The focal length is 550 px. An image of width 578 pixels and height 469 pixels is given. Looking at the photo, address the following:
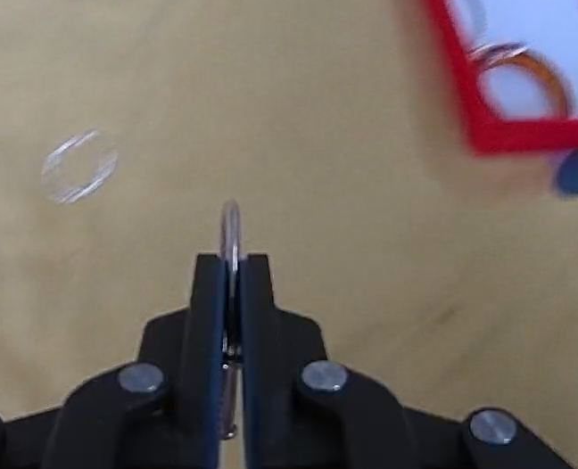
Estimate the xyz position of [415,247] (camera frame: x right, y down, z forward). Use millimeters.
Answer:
(67, 8, 285)

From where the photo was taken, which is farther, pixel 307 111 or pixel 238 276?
pixel 307 111

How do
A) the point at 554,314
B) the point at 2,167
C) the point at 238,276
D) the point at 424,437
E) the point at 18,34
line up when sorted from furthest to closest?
the point at 18,34 → the point at 2,167 → the point at 554,314 → the point at 238,276 → the point at 424,437

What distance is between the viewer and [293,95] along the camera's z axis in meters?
0.326

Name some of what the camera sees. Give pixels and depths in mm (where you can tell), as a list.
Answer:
- thin metal hoop (232, 235)
- yellow bedspread (152, 26): 344 mm
- twisted silver ring (80, 166)

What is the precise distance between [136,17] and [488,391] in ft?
1.053

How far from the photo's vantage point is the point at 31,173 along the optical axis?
293mm

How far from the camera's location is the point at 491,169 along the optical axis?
0.306 meters

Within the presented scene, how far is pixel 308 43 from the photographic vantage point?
34.4 cm

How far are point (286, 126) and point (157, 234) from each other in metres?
0.099

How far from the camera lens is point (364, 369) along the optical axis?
25.6 cm

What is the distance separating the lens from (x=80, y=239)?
279 mm

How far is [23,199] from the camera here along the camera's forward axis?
0.937ft

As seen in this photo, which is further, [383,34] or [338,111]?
[383,34]

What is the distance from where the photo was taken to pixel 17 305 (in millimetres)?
258

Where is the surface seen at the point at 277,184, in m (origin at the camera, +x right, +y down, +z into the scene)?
(-0.006, -0.028, 0.300)

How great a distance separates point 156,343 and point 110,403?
2.2 centimetres

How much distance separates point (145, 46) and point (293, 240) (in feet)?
0.544
